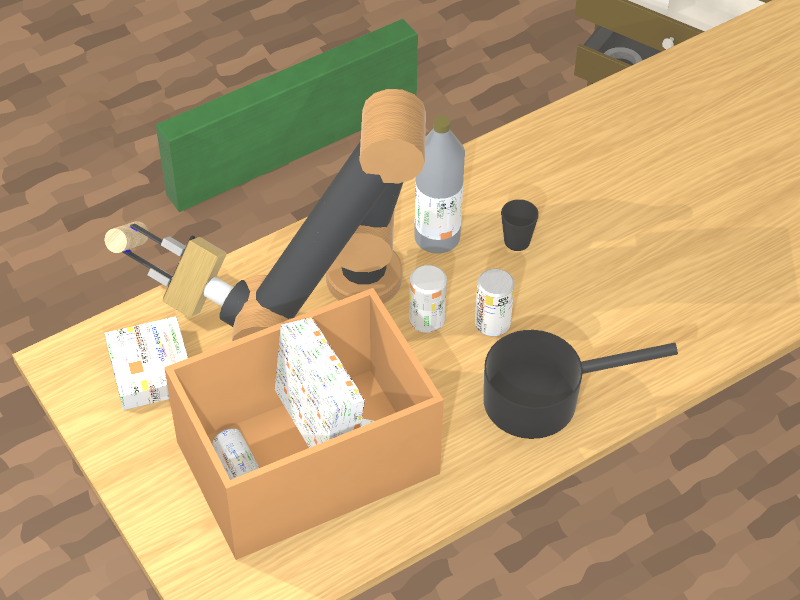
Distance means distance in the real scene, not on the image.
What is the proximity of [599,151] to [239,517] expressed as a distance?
45.02 inches

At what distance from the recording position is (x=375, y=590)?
3683 mm

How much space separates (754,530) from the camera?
12.422 ft

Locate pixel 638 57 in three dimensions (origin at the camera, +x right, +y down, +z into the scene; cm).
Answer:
(61.9, -62.9, 435.1)

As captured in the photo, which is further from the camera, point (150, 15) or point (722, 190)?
point (150, 15)

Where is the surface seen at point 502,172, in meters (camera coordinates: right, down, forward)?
(0.203, -0.252, 3.320)

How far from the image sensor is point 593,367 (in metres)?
2.906

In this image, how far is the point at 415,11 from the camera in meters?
4.861

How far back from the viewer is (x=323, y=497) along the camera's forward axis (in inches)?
108.44

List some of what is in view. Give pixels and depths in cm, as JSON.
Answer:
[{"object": "bottle", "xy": [440, 190], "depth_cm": 304.9}, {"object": "cup", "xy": [518, 223], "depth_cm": 320.5}]

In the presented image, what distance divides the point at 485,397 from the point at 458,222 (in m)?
0.384

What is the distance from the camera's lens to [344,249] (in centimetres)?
298.9

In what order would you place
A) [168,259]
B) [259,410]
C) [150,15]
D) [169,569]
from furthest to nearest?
[150,15]
[168,259]
[259,410]
[169,569]

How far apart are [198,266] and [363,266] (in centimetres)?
29.6

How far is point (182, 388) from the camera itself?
271.6 centimetres

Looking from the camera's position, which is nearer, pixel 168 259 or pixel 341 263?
pixel 341 263

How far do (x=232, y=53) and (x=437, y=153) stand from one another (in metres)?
1.884

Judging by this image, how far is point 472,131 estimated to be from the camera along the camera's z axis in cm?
456.1
